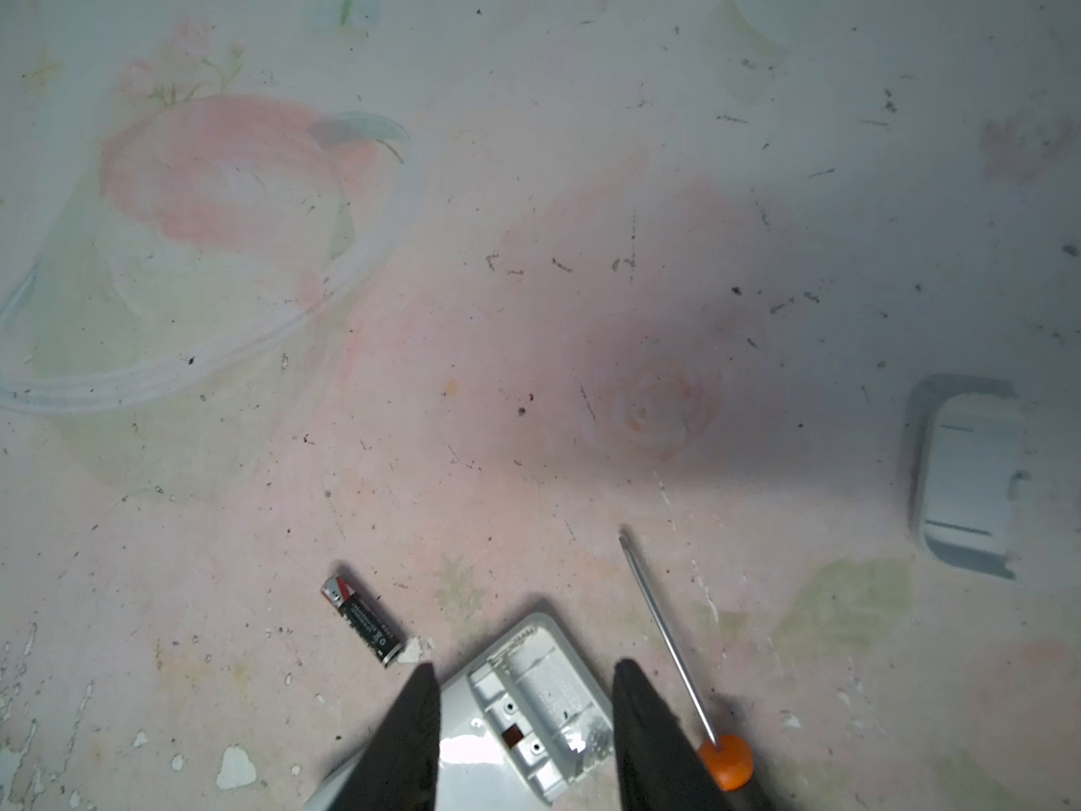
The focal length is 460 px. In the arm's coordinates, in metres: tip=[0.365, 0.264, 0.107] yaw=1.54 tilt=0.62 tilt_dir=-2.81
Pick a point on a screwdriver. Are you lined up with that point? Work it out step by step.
Screwdriver: at (727, 753)
Spot straight below the gripper: (571, 584)
Gap right in the image ~ 0.055 m
Gap up in the image ~ -0.048 m
Image right, in the arm's axes = (cos(yaw), sin(yaw)) = (cos(1.54), sin(1.54)) = (0.031, 1.000)
Image up, in the arm's axes = (-sin(yaw), cos(yaw)) = (-1.000, 0.031)
Move = gap right * image right + gap up * image up = 0.055 * (0.031, 1.000) + (-0.048) * (-1.000, 0.031) = (0.050, 0.054) m
Goal = tip + move = (0.365, 0.264) + (0.050, 0.054) = (0.415, 0.318) m
Length of the move = sqrt(0.050**2 + 0.054**2) = 0.074 m
Lined up (within 0.02 m)? 0.074 >= 0.02, so no
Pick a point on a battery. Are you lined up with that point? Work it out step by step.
Battery: at (380, 637)
Spot straight below the gripper: (571, 584)
Gap right in the image ~ -0.078 m
Gap up in the image ~ -0.022 m
Image right, in the arm's axes = (cos(yaw), sin(yaw)) = (cos(1.54), sin(1.54)) = (0.031, 1.000)
Image up, in the arm's axes = (-sin(yaw), cos(yaw)) = (-1.000, 0.031)
Move = gap right * image right + gap up * image up = -0.078 * (0.031, 1.000) + (-0.022) * (-1.000, 0.031) = (0.020, -0.079) m
Goal = tip + move = (0.365, 0.264) + (0.020, -0.079) = (0.385, 0.185) m
Length of the move = sqrt(0.020**2 + (-0.079)**2) = 0.081 m
Lined up (within 0.02 m)? 0.081 >= 0.02, so no
